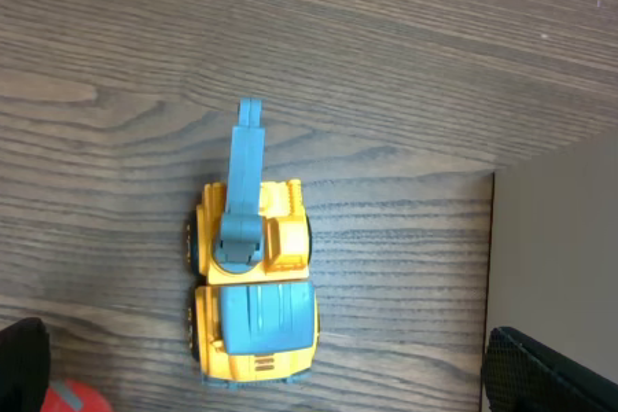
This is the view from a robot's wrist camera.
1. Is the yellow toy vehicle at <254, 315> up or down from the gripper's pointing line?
down
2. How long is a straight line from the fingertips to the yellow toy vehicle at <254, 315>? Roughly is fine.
9 cm
